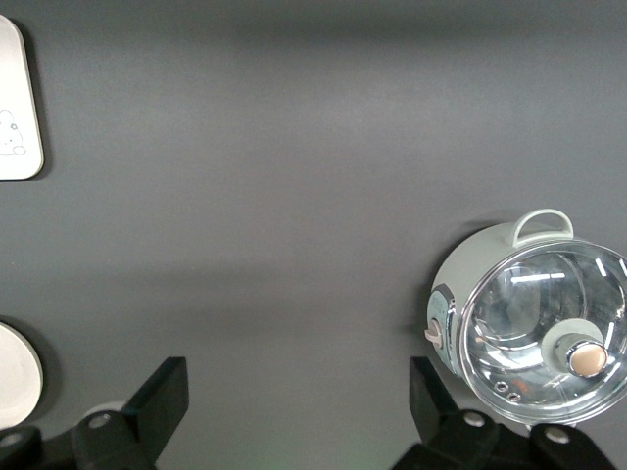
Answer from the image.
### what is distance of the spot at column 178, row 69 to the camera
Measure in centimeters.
About 52.6 centimeters.

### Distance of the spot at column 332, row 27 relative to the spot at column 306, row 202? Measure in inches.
It's about 9.5 inches.

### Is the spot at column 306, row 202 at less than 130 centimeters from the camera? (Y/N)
Y

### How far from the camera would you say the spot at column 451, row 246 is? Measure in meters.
Around 0.573 meters.

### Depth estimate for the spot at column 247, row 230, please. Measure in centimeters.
Roughly 57.0 centimeters.

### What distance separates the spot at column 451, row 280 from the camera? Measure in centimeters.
51.6 centimeters, roughly.

